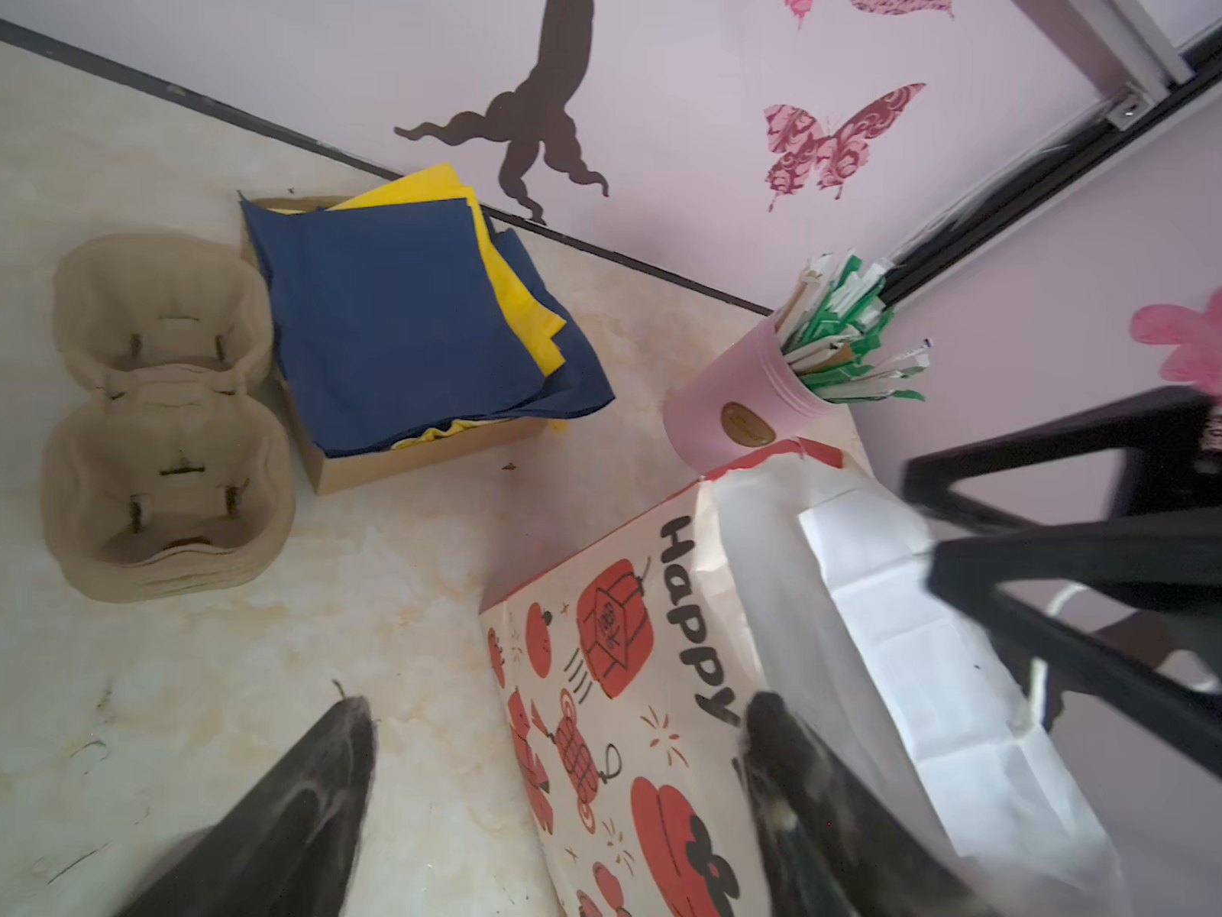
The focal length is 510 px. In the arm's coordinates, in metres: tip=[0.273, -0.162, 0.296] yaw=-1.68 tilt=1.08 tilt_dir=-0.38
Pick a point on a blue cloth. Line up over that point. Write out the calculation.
Blue cloth: pixel (400, 351)
Spot straight below the gripper: (340, 765)
Gap right in the image ≈ -0.013 m, ignoring height (the point only appears right of the landing spot because of the viewpoint)
Gap up in the image ≈ 0.257 m
Image right, in the arm's axes = (cos(yaw), sin(yaw)) = (cos(-1.68), sin(-1.68)) = (-0.109, -0.994)
Image up, in the arm's axes = (-sin(yaw), cos(yaw)) = (0.994, -0.109)
Move = gap right × image right + gap up × image up = -0.013 × (-0.109, -0.994) + 0.257 × (0.994, -0.109) = (0.257, -0.015) m
Target = tip + move = (0.273, -0.162) + (0.257, -0.015) = (0.530, -0.177) m
Length of the move = √(0.257² + (-0.015)²) = 0.257 m
Lined up already (within 0.02 m)? 0.257 ≥ 0.02, so no
